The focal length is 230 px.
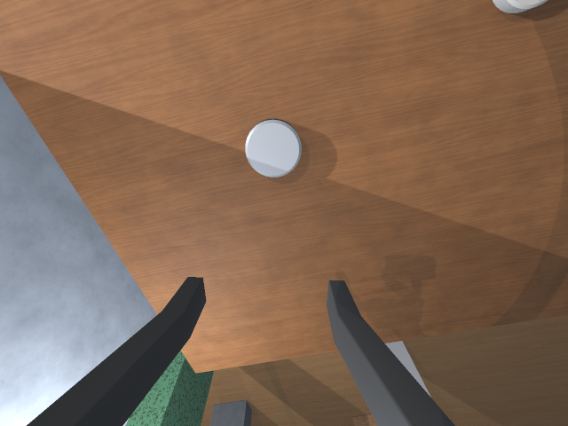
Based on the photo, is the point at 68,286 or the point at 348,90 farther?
the point at 68,286

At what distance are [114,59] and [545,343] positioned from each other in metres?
2.858

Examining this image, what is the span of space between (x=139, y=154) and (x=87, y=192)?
125 mm

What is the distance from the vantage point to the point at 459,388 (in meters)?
1.968

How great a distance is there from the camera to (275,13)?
0.996 ft

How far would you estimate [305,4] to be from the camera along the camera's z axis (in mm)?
300

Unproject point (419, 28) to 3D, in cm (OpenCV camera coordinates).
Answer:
(18.3, -24.9, 31.3)

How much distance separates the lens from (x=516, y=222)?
0.448 meters

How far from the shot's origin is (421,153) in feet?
1.268

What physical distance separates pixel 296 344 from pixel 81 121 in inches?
25.05

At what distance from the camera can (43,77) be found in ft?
1.082

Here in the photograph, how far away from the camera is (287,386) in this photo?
1908mm

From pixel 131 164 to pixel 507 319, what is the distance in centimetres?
88.8

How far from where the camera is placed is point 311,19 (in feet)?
1.008

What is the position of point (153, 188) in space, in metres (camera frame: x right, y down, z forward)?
(-0.229, -0.043, 0.405)

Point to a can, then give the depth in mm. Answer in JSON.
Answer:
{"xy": [273, 147], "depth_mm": 344}

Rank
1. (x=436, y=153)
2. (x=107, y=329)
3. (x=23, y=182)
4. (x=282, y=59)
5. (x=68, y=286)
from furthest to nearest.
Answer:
(x=107, y=329), (x=68, y=286), (x=23, y=182), (x=436, y=153), (x=282, y=59)

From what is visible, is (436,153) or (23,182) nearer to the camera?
(436,153)
